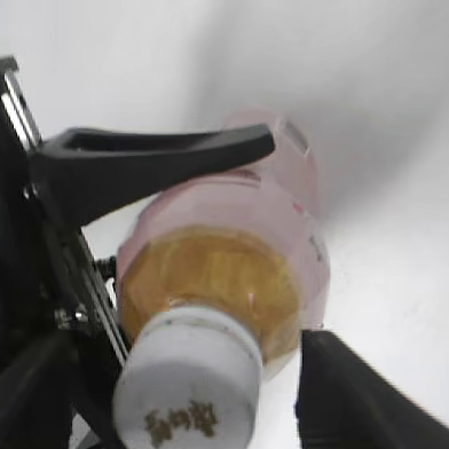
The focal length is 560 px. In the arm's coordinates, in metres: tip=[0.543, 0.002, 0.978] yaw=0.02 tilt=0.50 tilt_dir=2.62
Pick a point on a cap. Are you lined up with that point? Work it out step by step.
Cap: at (186, 391)
Where the gripper would land: (184, 372)
Gap right in the picture ~ 0.008 m
Gap up in the picture ~ 0.004 m
Picture right, in the arm's axes = (cos(yaw), sin(yaw)) = (cos(0.02), sin(0.02)) = (1.000, 0.020)
Picture up, in the arm's axes = (-sin(yaw), cos(yaw)) = (-0.020, 1.000)
Move = gap right * picture right + gap up * picture up = 0.008 * (1.000, 0.020) + 0.004 * (-0.020, 1.000) = (0.008, 0.004) m
Goal = tip + move = (0.543, 0.002) + (0.008, 0.004) = (0.551, 0.006) m
Length of the move = sqrt(0.008**2 + 0.004**2) = 0.009 m
Lined up (within 0.02 m)? 0.009 < 0.02, so yes
